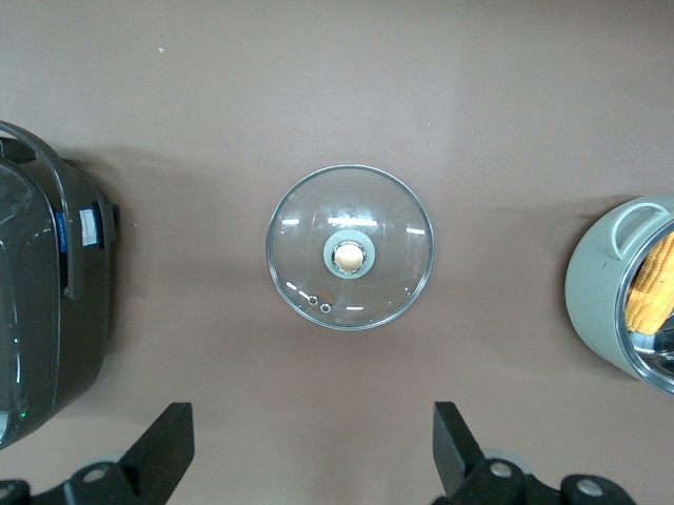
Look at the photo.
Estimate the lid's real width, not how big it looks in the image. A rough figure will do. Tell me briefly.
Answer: Around 24 centimeters, I'd say.
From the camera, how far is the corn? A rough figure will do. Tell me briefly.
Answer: Roughly 50 centimeters.
